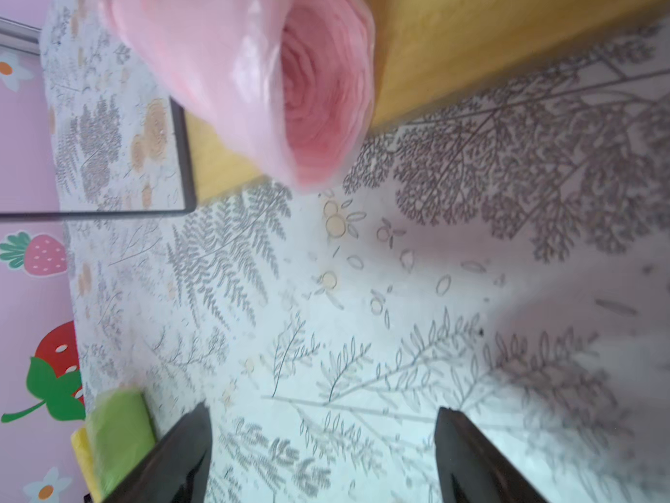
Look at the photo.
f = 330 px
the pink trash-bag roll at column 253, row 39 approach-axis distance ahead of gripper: 2.8 centimetres
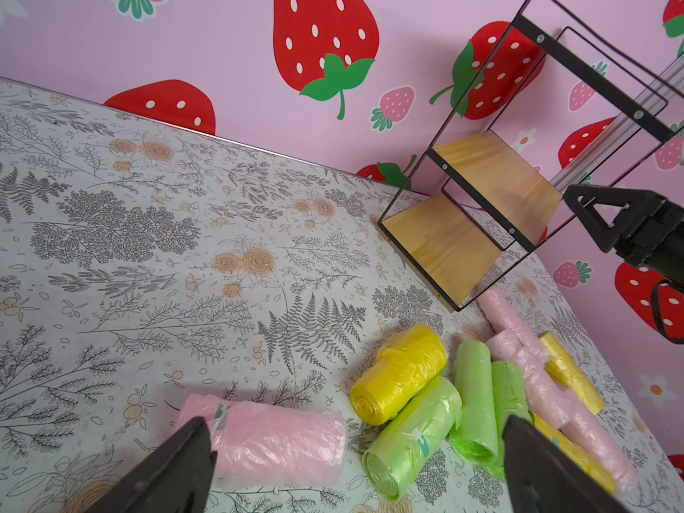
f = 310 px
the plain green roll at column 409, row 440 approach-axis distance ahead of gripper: 14.2 centimetres
